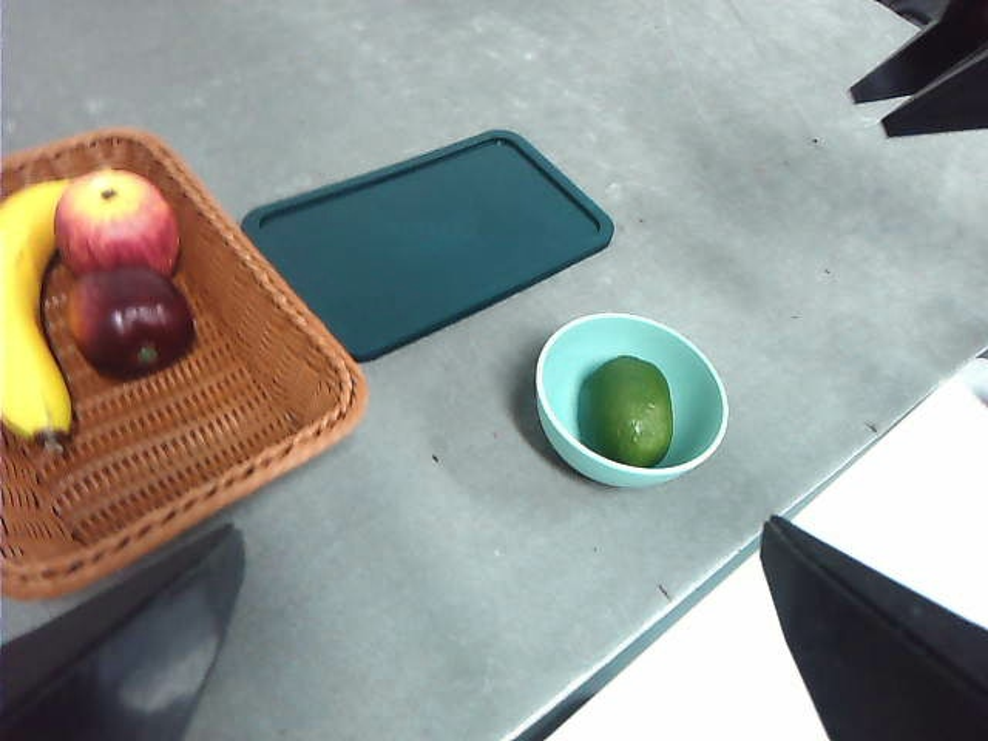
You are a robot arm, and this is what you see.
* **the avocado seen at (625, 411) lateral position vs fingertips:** right: 7.4 cm
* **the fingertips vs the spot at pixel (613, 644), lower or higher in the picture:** higher
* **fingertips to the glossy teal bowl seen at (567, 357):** 34.7 cm
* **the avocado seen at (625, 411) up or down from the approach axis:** down
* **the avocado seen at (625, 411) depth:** 43.6 cm
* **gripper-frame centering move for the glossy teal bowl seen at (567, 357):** right: 4.0 cm, down: 8.3 cm
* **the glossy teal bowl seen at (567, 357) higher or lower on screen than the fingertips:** higher
